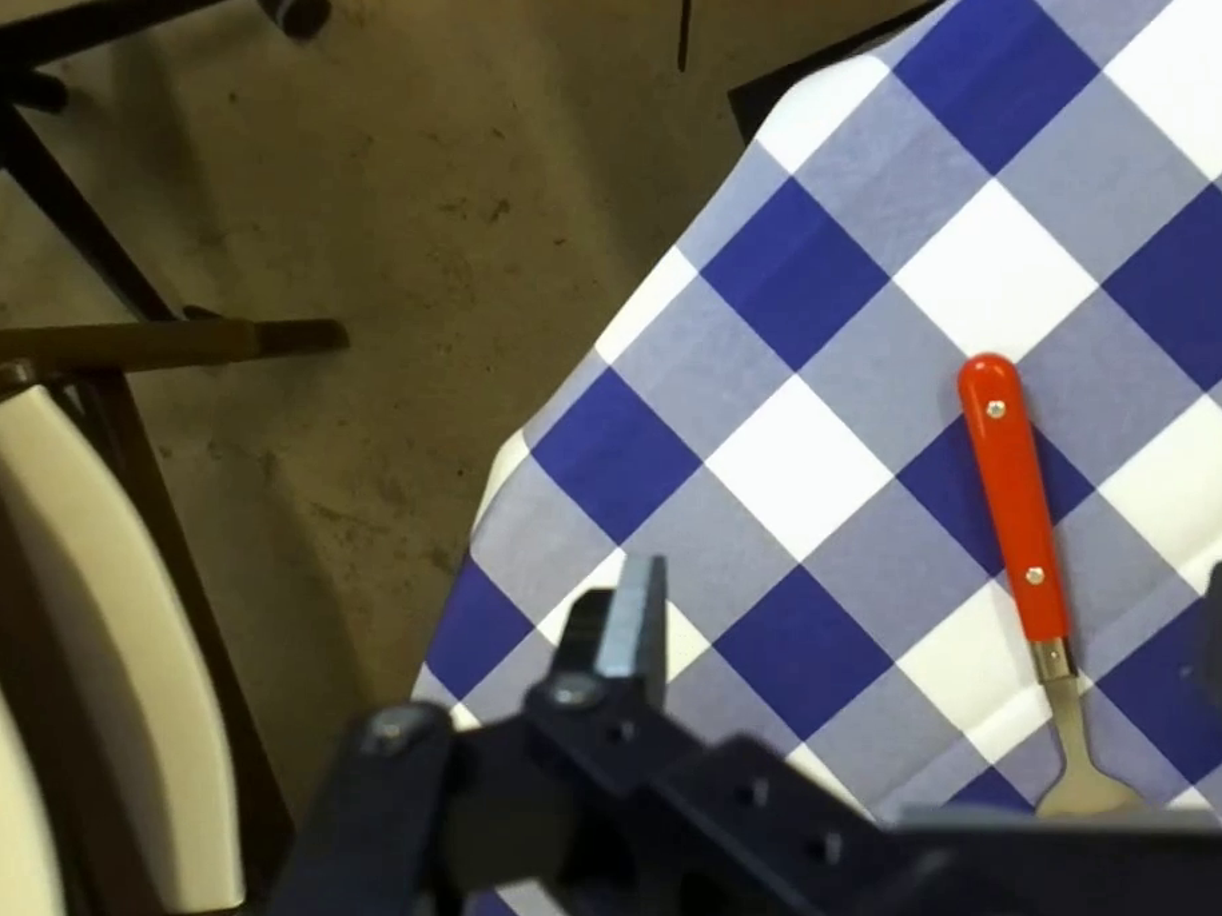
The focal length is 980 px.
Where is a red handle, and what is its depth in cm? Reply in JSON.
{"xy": [991, 391], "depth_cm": 27.7}
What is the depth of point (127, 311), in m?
1.15
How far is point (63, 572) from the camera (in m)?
0.73
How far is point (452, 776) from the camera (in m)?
0.10
